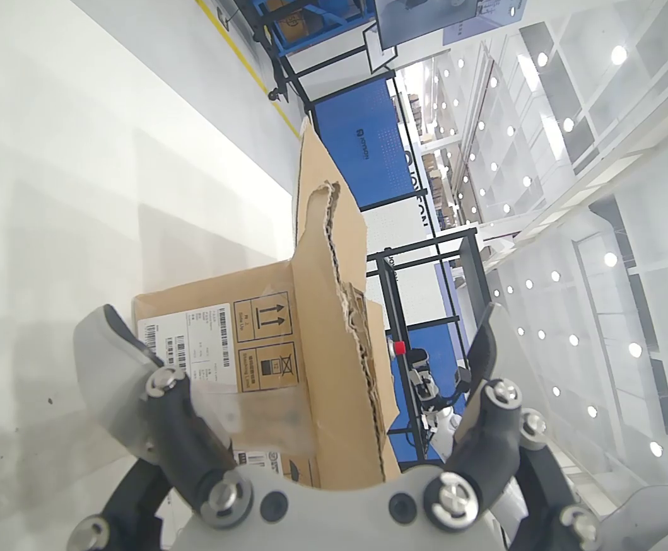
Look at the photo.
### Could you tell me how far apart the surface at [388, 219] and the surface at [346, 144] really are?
Around 1.07 meters

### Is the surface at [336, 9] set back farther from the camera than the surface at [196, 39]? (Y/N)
Y

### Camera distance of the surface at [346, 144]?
Around 3.72 meters

